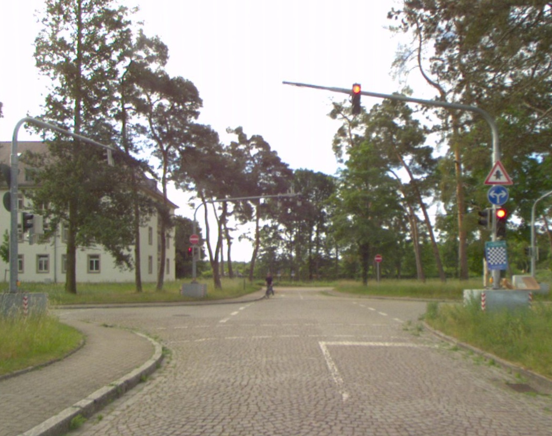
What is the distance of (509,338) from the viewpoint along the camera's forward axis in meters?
9.47

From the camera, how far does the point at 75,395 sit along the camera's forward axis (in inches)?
248

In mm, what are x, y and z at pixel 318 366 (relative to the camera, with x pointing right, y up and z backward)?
(774, -2733, -8537)

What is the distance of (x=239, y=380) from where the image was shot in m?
7.55

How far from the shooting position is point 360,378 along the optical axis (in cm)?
746

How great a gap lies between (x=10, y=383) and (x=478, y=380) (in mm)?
7329

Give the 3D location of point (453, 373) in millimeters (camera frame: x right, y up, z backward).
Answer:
(3112, -2737, -8077)

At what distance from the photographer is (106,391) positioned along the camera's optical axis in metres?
6.53

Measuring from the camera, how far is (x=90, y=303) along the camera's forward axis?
2606 centimetres

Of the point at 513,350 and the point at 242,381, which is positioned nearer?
the point at 242,381

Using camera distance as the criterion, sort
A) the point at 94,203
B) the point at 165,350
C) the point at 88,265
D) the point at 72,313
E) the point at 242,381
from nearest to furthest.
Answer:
the point at 242,381
the point at 165,350
the point at 72,313
the point at 94,203
the point at 88,265

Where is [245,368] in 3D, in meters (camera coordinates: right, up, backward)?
(-0.56, -2.76, -8.51)

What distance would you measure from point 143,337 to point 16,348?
5.68m

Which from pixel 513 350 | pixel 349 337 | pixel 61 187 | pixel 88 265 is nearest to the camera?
pixel 513 350

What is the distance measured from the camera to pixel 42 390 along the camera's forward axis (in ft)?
21.3

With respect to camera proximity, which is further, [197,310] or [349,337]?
[197,310]

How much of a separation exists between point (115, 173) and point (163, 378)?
2250cm

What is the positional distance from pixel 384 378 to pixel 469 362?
111 inches

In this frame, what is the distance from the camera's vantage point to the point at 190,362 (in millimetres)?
9465

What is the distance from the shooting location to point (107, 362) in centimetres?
884

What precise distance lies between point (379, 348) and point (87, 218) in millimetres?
22244

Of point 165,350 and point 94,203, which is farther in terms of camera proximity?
point 94,203

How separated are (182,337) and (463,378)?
825cm
